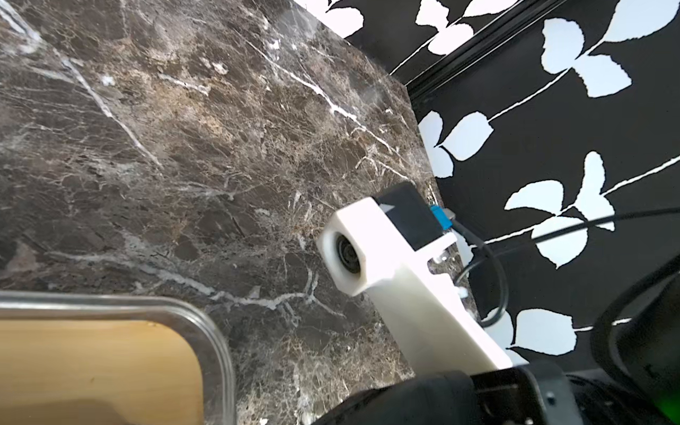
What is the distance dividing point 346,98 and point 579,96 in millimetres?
404

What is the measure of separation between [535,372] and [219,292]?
0.197 meters

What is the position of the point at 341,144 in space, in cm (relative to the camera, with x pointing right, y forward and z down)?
(0.0, 45.1, -7.7)

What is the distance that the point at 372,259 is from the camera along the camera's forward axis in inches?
5.80

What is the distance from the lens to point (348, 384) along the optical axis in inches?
11.92

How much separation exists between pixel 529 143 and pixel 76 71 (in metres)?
0.666

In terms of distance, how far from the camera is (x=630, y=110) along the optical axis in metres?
0.579

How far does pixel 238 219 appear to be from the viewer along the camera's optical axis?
0.910 feet

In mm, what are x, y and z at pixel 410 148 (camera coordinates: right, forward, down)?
(119, 629, -100)

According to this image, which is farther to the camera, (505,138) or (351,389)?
(505,138)

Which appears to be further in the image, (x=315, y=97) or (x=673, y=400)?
(x=315, y=97)

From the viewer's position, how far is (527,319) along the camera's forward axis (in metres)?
0.633

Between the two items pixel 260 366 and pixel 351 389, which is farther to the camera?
pixel 351 389

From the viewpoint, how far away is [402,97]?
0.697 m

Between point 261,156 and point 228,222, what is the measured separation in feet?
0.264

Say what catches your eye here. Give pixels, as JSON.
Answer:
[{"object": "box", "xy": [219, 351]}]

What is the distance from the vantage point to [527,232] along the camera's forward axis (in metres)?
0.647

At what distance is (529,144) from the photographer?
2.168ft
